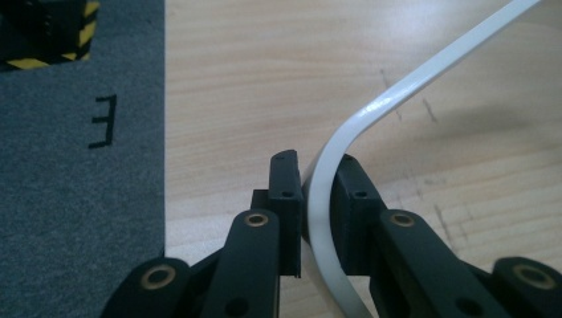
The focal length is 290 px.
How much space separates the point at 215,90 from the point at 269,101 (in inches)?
1.49

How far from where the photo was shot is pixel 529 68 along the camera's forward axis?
0.203 m

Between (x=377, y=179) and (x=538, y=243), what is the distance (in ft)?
0.286

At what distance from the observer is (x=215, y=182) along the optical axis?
16.5 cm

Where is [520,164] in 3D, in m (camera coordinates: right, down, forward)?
(0.142, 0.004, 0.169)

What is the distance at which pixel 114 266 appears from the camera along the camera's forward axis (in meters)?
0.744

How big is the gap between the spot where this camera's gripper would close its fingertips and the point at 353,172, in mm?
27

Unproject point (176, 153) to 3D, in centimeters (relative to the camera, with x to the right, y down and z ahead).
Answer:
(-6.3, -0.4, 17.3)

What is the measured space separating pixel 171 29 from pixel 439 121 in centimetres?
20.4

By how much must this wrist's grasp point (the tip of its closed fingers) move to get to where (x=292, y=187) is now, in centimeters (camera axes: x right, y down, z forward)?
(-0.7, 0.1, -3.0)

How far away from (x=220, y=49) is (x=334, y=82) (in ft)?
0.285

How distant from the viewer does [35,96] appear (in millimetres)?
978

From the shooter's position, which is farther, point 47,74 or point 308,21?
point 47,74

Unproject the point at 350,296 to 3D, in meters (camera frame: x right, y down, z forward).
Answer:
(0.019, 0.038, 0.080)

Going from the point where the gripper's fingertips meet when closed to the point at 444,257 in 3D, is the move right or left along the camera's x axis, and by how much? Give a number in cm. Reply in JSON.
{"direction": "right", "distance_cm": 2.3}

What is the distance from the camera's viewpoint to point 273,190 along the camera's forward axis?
0.271 feet

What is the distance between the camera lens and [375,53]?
20.9 cm

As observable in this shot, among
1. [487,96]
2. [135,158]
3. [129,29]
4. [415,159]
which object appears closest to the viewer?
[415,159]

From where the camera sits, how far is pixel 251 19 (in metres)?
0.226

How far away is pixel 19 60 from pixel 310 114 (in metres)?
1.332

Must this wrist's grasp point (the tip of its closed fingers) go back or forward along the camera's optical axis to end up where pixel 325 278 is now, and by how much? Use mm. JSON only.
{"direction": "back", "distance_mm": 32}

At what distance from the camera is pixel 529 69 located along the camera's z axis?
0.665 feet

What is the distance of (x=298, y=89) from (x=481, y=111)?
12.1 centimetres

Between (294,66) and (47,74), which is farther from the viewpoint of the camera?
(47,74)

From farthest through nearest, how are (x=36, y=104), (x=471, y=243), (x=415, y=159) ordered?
(x=36, y=104) > (x=415, y=159) > (x=471, y=243)

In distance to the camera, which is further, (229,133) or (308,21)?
(308,21)

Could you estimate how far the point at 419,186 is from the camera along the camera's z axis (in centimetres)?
16.3
